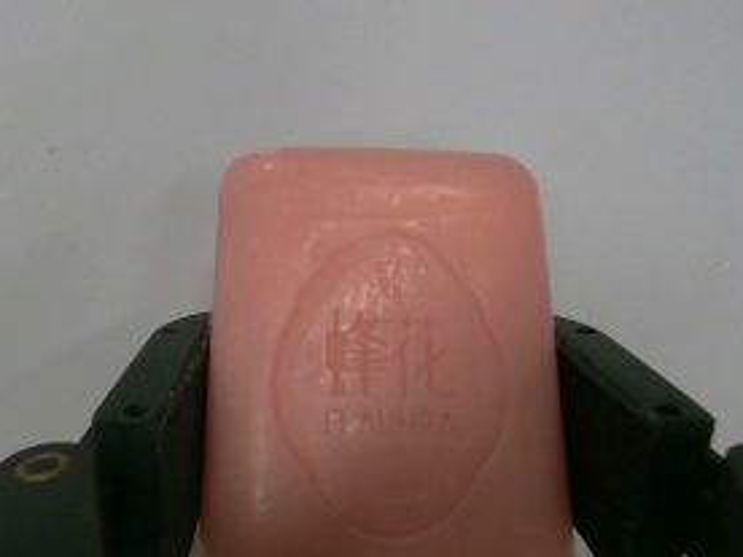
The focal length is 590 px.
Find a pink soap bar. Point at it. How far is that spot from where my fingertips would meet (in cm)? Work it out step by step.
Where the fingertips would meet: pixel (359, 362), depth ≈ 11.4 cm
Pink soap bar: pixel (386, 512), depth ≈ 7.6 cm
Ahead = object depth − fingertip depth = 7.6 − 11.4 = -3.8 cm
Right of the fingertips ≈ 0.0 cm
Down from the fingertips ≈ 1.7 cm
Distance = √(ahead² + right² + down²) = √((-3.8)² + 0.0² + 1.7²) = 4.2 cm
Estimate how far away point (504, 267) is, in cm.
8.4
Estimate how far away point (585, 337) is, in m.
0.088
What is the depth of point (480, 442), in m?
0.078
